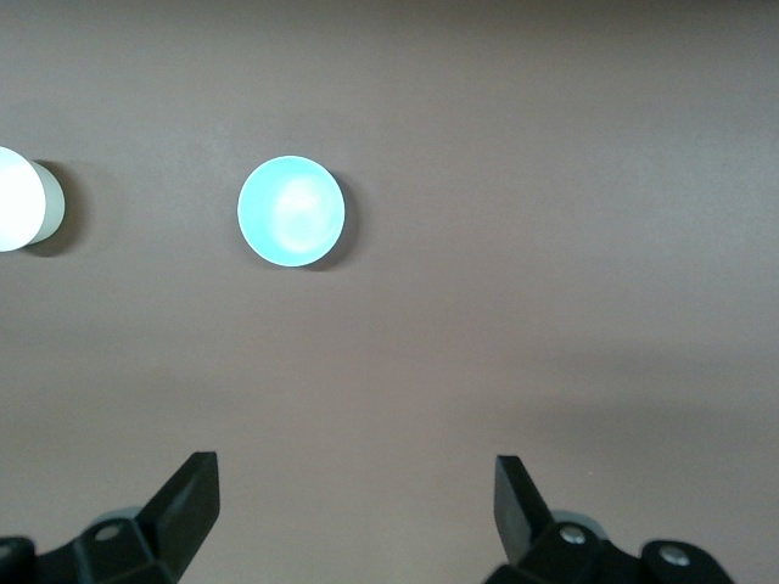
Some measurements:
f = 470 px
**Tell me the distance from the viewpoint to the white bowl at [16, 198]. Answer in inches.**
21.4 inches

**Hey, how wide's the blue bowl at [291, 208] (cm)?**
12.2 centimetres

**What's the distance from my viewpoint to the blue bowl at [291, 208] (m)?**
0.556 metres

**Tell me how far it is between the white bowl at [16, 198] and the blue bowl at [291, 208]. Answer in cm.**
31.9 centimetres

